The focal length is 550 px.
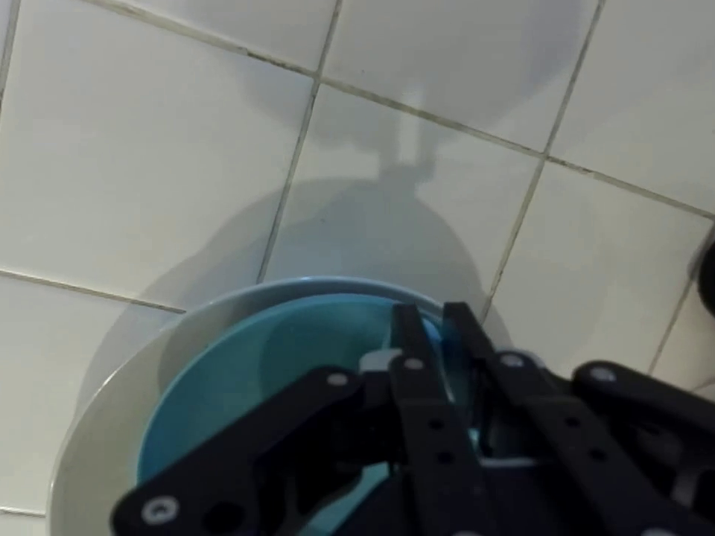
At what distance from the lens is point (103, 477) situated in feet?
0.738

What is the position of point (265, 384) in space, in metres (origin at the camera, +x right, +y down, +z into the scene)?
(-0.037, 0.047, 0.217)

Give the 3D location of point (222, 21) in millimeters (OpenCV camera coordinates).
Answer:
(-52, -96, 210)

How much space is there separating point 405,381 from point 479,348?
0.092 ft

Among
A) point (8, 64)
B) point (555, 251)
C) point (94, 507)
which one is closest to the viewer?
point (8, 64)

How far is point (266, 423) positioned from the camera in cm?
10.4

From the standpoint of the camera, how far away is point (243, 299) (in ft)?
0.699

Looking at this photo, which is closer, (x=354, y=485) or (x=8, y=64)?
(x=354, y=485)

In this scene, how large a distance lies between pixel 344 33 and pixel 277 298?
111 mm

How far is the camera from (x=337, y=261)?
0.249 meters

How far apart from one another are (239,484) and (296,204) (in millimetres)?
161

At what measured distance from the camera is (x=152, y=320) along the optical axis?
0.769 feet

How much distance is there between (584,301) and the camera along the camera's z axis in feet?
0.954

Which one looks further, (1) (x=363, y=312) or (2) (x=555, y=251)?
(2) (x=555, y=251)

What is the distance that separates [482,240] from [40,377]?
20.8cm

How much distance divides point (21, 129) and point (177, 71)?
0.205ft

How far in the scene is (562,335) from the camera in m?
0.293

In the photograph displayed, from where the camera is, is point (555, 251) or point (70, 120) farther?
point (555, 251)

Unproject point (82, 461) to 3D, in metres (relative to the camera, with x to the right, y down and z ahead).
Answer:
(-0.111, 0.078, 0.215)

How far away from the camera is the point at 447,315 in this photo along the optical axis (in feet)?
0.529

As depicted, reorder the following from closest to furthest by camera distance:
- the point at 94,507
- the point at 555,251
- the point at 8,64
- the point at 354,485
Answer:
the point at 354,485 < the point at 8,64 < the point at 94,507 < the point at 555,251

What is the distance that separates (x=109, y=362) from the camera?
0.769 ft

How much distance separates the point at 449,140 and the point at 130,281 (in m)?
0.152
